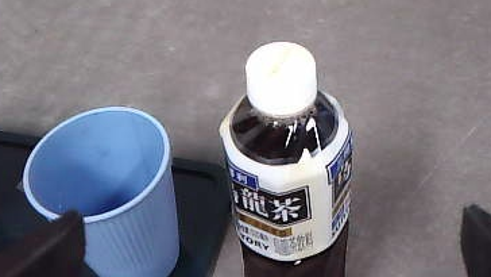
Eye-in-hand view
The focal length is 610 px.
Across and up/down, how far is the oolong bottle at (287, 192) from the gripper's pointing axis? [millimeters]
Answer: Right 6 mm and down 72 mm
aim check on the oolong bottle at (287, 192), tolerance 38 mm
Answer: No
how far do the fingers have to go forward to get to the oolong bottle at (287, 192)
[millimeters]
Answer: 130 mm
